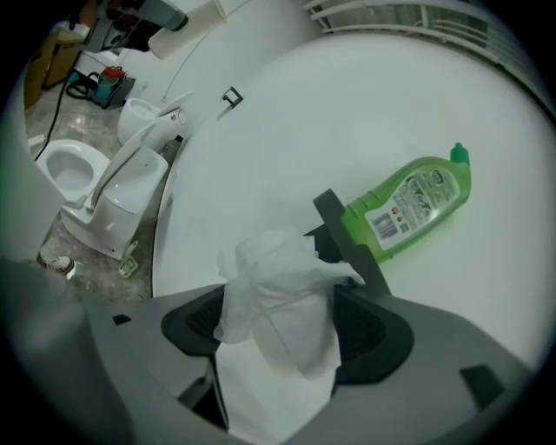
### Camera-to-holder at [347, 240] range? No need to be exact.
9 centimeters

### Estimate depth: the roll at [279, 279]. No need to be exact.
8 centimeters

### Along the camera's optical axis, how much farther is point [314, 132] than point [297, 302]? No need to be exact.
18 centimeters

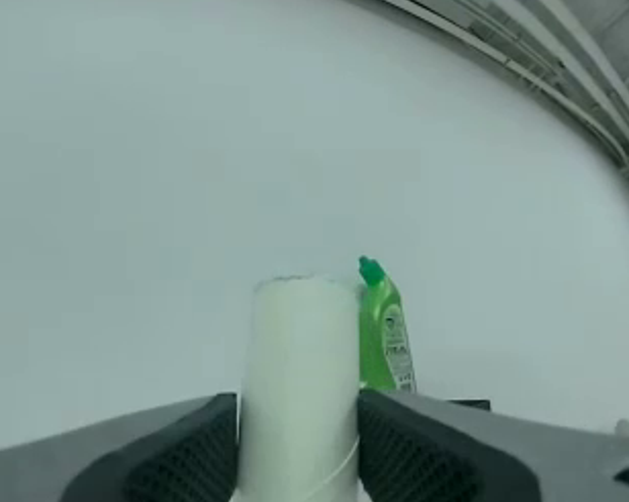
### Camera-to-tube at [299, 439] range? No need to be exact.
10 centimeters

### Estimate depth: point [115, 196]. No need to be exact.
36 centimeters

### Along the camera's optical axis, how much farther is point [444, 101] than the green bottle at [384, 335]? No need to be exact.
51 centimeters

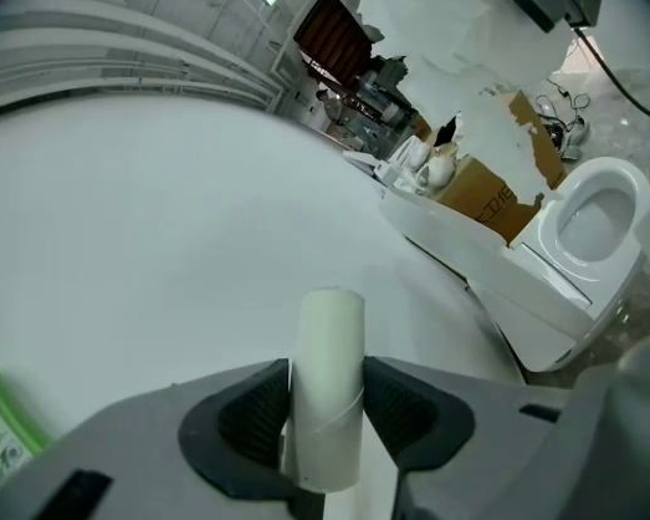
### Camera-to-old cardboard core at [329, 376] range? No need to be exact.
8 centimeters

### Estimate depth: point [306, 93]. No need to be exact.
356 centimeters

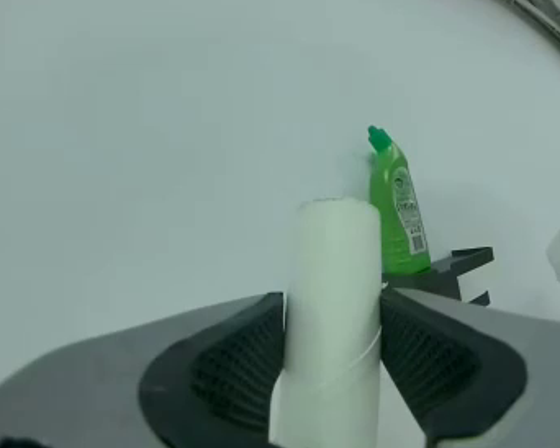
### Camera-to-point [295, 322] range? No need to be exact.
11 centimeters

### Estimate depth: the tube at [334, 331]. No need to be exact.
11 centimeters

